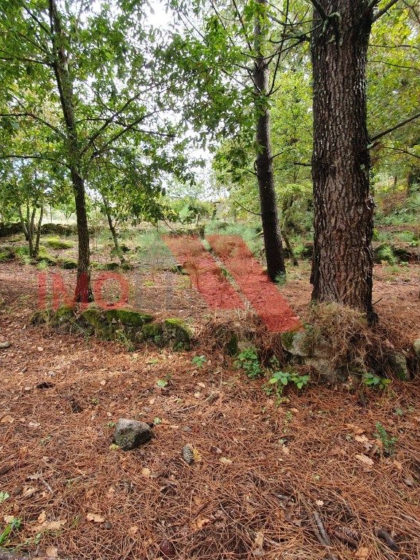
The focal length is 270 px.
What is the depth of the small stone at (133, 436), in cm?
218.8
